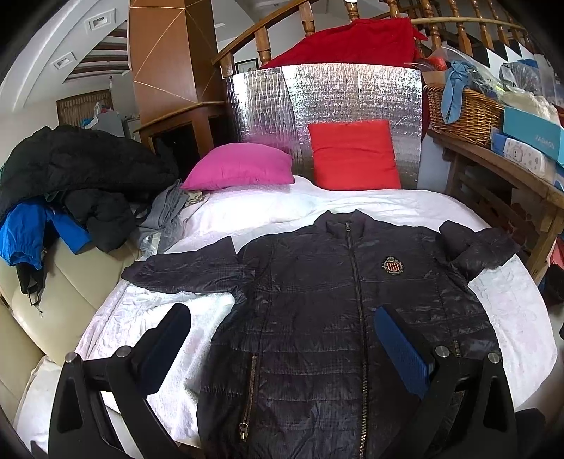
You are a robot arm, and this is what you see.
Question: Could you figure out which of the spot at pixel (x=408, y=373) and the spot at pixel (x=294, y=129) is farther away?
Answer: spot at pixel (x=294, y=129)

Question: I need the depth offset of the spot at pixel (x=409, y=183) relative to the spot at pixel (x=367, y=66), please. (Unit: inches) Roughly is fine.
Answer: 12

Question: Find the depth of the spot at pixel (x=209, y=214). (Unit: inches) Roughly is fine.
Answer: 29

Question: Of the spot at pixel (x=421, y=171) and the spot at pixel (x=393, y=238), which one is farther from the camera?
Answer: spot at pixel (x=421, y=171)

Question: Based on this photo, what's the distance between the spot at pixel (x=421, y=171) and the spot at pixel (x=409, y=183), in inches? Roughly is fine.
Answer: 4

